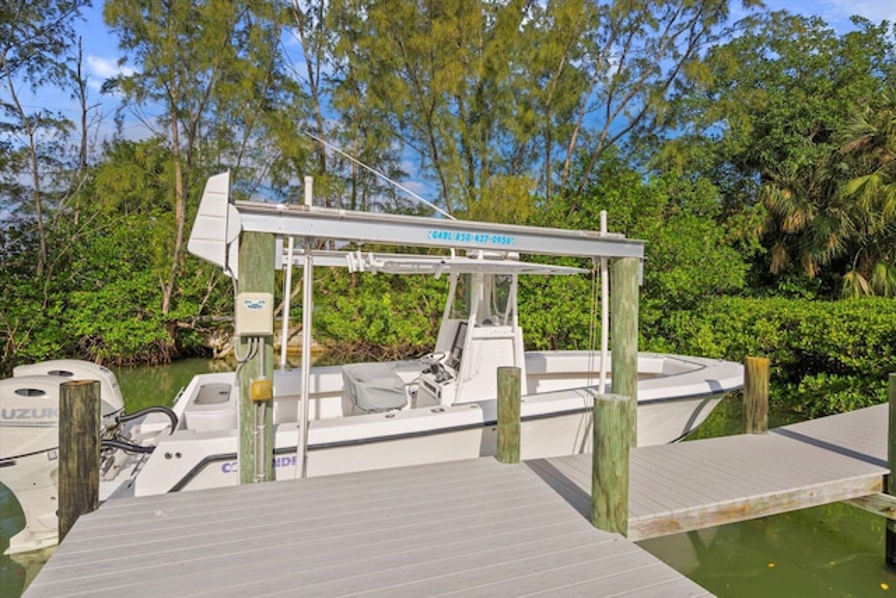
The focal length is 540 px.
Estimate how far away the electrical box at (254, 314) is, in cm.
328.5
